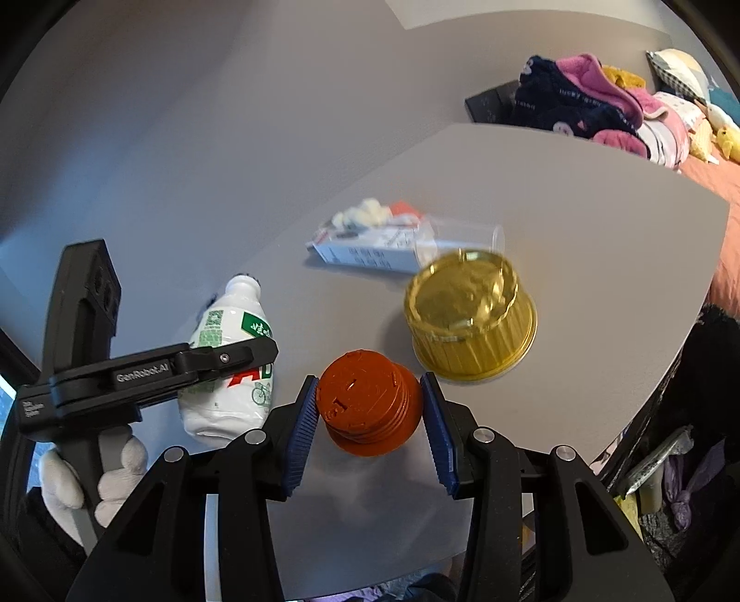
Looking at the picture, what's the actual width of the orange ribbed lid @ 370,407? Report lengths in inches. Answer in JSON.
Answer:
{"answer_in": 1.6}
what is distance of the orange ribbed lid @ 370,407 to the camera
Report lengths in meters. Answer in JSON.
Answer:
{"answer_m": 0.094}
